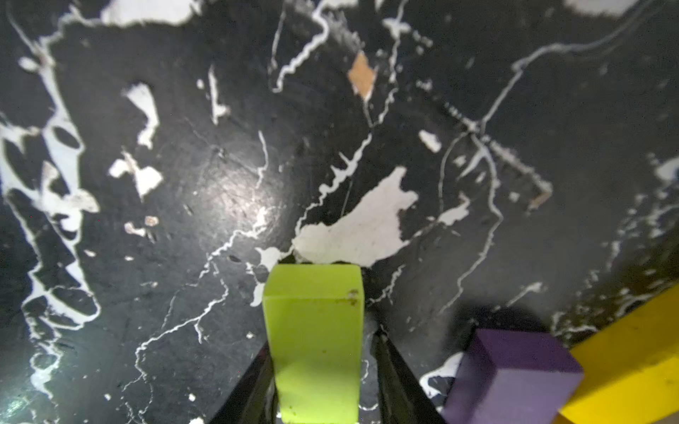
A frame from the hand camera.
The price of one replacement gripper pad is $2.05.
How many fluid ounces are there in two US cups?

There are 16 US fluid ounces in two US cups.

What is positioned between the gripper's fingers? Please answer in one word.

Block

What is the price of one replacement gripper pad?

$2.05

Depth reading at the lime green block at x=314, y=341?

2.8 inches.

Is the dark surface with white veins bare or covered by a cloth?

The surface is bare.

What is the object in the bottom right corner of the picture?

It is a yellow block.

